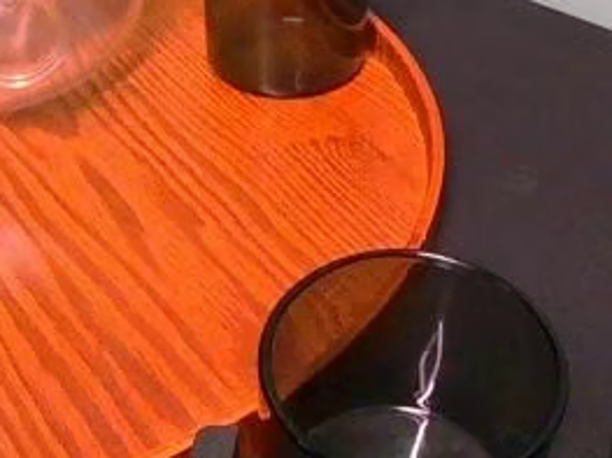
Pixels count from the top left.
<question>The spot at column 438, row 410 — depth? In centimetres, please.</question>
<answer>Approx. 25.2 cm</answer>
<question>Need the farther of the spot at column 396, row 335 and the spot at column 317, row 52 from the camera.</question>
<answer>The spot at column 317, row 52</answer>
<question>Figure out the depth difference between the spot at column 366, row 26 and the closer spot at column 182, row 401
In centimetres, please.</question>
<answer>Approx. 11.6 cm</answer>
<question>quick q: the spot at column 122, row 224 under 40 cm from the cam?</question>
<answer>Yes</answer>
